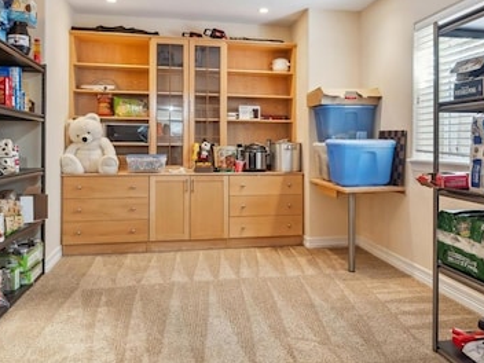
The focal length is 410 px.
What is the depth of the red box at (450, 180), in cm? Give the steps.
Edges: (435, 180), (469, 180)
True size ≈ 16.8 cm
Size in pixels = 469 - 435 = 34 px
Distance from the camera = focal length * true size / size in pixels = 410 * 16.8 / 34 = 202.6 cm
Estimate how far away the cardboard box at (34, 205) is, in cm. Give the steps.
Edges: (34, 185), (34, 221)
True size ≈ 26.0 cm
Size in pixels = 221 - 185 = 36 px
Distance from the camera = focal length * true size / size in pixels = 410 * 26.0 / 36 = 296.1 cm
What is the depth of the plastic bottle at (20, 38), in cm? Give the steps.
Edges: (22, 22), (22, 52)
True size ≈ 21.4 cm
Size in pixels = 52 - 22 = 30 px
Distance from the camera = focal length * true size / size in pixels = 410 * 21.4 / 30 = 292.5 cm
